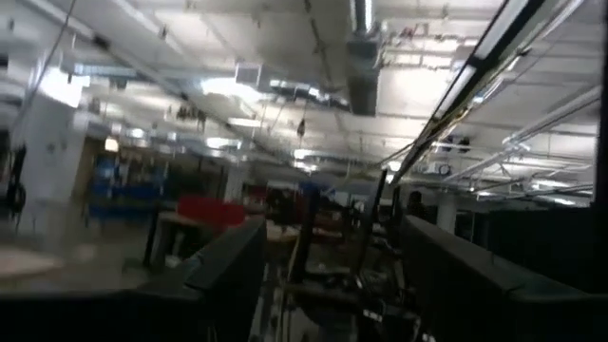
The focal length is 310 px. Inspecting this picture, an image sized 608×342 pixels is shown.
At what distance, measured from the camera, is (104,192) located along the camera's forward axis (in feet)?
16.070

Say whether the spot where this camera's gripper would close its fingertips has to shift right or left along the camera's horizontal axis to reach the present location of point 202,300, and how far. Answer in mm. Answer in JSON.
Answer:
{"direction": "left", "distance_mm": 29}

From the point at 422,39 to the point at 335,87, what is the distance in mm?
1312

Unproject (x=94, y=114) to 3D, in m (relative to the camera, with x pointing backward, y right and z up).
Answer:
(-4.932, -3.432, 0.966)

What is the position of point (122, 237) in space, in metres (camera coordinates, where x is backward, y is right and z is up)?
(-4.888, -2.955, -1.021)

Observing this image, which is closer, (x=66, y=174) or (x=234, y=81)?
(x=234, y=81)

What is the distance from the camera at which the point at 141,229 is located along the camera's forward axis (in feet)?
16.036

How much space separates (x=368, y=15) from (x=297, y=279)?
2.232 metres

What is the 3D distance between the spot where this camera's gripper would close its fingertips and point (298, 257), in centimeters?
121.3

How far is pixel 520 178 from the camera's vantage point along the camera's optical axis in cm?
481.3

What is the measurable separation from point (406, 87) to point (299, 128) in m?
1.950

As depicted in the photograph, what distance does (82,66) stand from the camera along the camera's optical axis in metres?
4.192

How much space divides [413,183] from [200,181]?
3414 millimetres

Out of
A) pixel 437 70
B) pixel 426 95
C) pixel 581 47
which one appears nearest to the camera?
pixel 581 47

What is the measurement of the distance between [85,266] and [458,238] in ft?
15.814

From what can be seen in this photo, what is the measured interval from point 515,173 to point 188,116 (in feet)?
17.400

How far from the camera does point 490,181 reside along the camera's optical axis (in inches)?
191.60

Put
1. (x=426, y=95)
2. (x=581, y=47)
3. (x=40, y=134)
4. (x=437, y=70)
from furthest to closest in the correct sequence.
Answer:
(x=40, y=134)
(x=426, y=95)
(x=437, y=70)
(x=581, y=47)

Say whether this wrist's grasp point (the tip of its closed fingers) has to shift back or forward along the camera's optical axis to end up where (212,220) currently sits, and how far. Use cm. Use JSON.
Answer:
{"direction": "forward", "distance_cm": 268.3}

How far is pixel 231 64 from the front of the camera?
12.935ft

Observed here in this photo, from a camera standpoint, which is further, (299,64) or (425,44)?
(299,64)

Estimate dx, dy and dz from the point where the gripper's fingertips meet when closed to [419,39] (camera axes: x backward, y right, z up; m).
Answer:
(-2.760, 1.046, 1.283)

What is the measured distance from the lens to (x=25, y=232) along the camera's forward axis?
4384 mm

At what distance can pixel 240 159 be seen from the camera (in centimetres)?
506.1

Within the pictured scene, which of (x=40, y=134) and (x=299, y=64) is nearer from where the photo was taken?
(x=299, y=64)

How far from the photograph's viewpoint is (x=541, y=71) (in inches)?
115.28

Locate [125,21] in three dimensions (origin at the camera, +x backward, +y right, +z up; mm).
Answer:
(-3476, -2064, 1744)
